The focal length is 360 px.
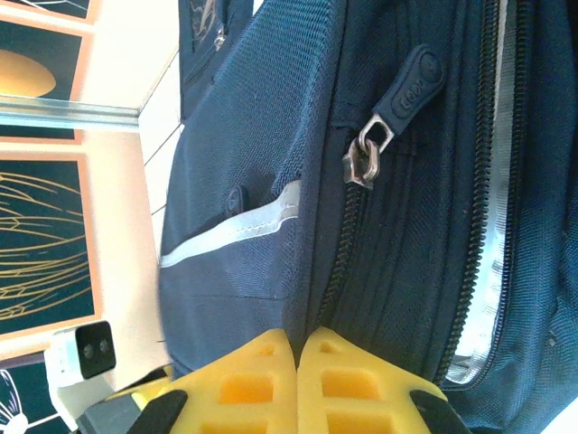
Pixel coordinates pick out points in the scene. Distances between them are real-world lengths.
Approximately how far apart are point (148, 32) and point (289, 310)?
562mm

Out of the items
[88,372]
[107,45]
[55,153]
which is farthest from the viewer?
[55,153]

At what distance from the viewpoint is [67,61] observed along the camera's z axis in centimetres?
56.3

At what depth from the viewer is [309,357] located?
0.245 feet

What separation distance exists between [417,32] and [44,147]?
780 millimetres

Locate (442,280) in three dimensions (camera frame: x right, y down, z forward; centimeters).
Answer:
(4.1, 1.6, 9.6)

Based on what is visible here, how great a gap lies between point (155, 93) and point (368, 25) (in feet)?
2.001

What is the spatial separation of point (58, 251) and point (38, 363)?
7.79 inches

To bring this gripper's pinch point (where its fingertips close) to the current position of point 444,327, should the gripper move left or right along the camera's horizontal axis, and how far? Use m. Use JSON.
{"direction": "right", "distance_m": 0.040}

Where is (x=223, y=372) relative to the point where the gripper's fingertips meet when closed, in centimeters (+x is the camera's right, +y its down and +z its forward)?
(-1.5, -0.5, -2.3)

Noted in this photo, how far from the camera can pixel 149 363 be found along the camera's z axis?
0.713 m

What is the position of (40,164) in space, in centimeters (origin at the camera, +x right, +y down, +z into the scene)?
(-47.3, -10.8, 67.3)

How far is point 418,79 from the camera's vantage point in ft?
0.288

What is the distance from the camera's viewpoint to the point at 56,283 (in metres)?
0.654

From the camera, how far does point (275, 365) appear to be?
7.2 centimetres

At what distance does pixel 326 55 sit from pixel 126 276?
0.736m

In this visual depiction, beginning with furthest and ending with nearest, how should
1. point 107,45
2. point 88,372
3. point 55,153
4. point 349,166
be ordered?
point 55,153, point 107,45, point 88,372, point 349,166

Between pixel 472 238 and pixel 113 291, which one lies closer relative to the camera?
pixel 472 238

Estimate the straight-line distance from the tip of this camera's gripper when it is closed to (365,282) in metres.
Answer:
0.026

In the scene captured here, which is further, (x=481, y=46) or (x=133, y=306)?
(x=133, y=306)

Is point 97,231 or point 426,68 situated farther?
point 97,231

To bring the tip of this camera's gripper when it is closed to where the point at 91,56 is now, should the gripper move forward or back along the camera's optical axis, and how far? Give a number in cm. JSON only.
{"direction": "forward", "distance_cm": 46.3}

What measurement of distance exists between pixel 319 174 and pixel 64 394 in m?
0.286

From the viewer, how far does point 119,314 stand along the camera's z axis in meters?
0.701

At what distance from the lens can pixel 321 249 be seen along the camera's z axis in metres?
0.087

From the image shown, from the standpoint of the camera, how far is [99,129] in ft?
2.430

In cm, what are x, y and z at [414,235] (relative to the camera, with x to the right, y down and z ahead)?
(3.5, 0.4, 9.9)
